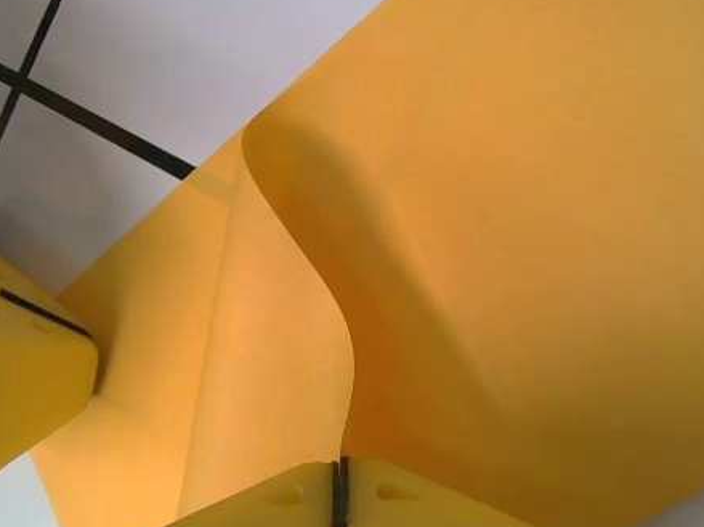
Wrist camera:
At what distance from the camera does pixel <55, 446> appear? 13.7 cm.
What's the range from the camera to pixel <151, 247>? 13.3 cm.
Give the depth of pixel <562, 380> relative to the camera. 10.1 cm.
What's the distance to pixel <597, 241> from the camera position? 10.1 cm.
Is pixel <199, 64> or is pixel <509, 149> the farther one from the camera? Pixel <199, 64>.
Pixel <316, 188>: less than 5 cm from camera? No.
